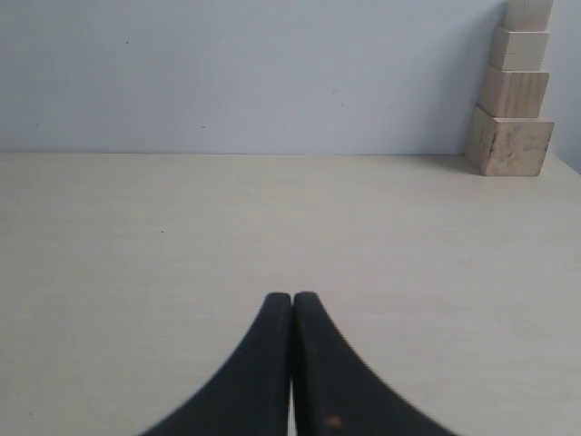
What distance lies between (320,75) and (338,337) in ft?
1.833

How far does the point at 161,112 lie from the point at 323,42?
246mm

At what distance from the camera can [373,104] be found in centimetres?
63.4

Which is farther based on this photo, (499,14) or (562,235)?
(499,14)

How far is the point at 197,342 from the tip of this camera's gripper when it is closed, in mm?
260

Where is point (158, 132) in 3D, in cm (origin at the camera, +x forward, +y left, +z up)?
(65.4, 19.0, 9.9)

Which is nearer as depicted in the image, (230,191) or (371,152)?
(230,191)

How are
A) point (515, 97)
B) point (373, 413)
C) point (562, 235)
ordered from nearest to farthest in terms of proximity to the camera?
1. point (373, 413)
2. point (562, 235)
3. point (515, 97)

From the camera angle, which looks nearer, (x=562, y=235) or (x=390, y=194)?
(x=562, y=235)

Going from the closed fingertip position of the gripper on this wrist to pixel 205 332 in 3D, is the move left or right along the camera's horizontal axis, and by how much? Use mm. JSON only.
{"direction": "left", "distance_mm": 69}

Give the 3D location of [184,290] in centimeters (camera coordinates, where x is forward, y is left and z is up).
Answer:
(41.0, 9.5, -8.2)

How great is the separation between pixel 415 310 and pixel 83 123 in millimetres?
522

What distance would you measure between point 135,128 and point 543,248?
21.30 inches

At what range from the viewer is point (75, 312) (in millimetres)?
386

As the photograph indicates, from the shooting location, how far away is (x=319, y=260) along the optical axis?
0.449 meters

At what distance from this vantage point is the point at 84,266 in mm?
438

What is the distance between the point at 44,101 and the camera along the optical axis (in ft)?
2.071

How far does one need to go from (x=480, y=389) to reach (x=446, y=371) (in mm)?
25

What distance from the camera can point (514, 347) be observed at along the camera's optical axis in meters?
0.354

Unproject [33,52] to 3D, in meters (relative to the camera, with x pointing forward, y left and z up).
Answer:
(0.597, 0.338, 0.195)

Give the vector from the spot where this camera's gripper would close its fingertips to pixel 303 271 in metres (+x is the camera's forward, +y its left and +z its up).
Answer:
(0.313, -0.013, -0.035)

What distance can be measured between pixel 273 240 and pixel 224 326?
0.129 m

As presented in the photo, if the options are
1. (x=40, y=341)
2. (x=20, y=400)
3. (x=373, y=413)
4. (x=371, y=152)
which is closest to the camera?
(x=373, y=413)

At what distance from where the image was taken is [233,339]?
0.360m

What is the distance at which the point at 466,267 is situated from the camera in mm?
440

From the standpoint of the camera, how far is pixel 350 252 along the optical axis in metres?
0.461

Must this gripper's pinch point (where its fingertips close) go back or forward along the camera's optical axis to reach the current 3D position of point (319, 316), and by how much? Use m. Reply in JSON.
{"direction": "back", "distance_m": 0.020}
